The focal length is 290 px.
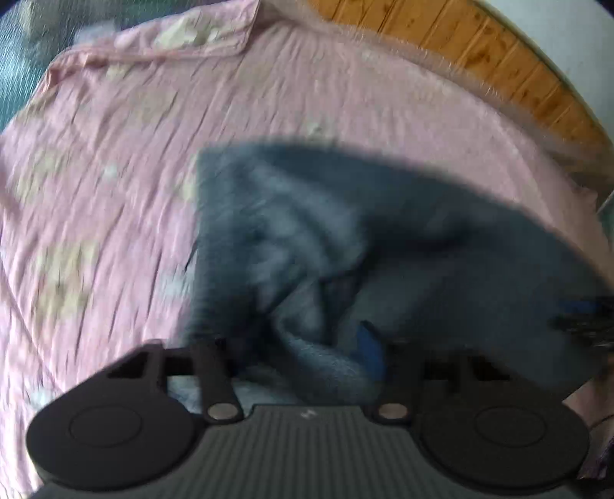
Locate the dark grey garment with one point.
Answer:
[384,238]

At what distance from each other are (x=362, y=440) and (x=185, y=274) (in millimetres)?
144

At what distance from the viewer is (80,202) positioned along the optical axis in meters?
0.155

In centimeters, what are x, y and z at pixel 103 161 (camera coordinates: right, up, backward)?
(-16.6, 8.3, -17.4)

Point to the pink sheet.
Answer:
(115, 154)

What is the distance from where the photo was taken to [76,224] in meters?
0.148

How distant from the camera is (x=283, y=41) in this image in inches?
13.59

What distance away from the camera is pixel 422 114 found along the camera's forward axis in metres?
0.369

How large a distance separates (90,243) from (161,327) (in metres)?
0.078

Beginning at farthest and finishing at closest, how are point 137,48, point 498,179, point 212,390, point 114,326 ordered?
point 498,179, point 137,48, point 114,326, point 212,390

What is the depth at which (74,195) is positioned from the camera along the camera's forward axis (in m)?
0.155

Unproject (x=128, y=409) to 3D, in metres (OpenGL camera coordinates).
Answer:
(-0.044, -0.035, -0.053)

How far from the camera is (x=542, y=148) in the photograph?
1.916 feet

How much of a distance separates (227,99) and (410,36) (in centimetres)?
40.6

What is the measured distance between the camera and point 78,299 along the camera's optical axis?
0.430 feet

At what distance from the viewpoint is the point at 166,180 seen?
186 mm

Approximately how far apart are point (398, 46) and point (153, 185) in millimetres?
511

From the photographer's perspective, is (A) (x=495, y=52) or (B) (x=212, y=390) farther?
(A) (x=495, y=52)

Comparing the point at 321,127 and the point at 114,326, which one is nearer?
the point at 114,326
